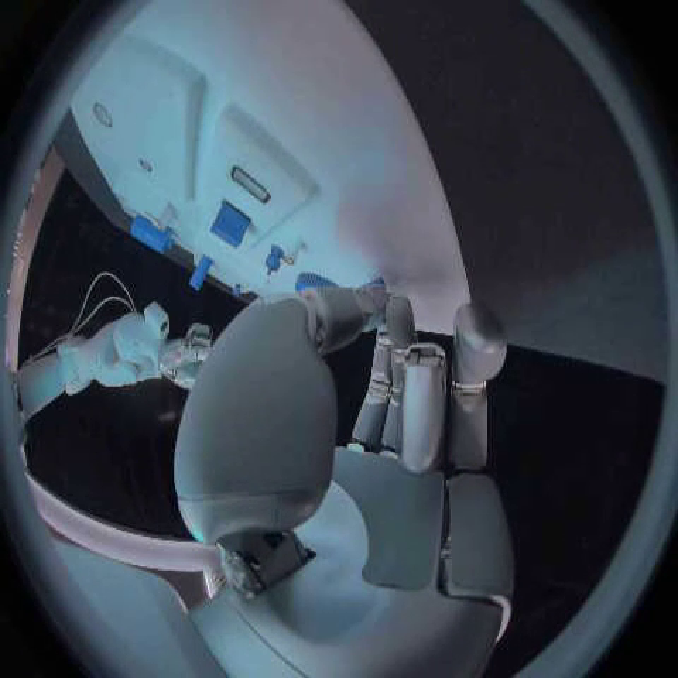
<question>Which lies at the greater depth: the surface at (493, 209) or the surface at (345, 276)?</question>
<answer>surface at (345, 276)</answer>
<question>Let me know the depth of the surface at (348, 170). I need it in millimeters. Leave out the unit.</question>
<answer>74</answer>
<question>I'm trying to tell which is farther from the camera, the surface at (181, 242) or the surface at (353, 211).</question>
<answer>surface at (181, 242)</answer>
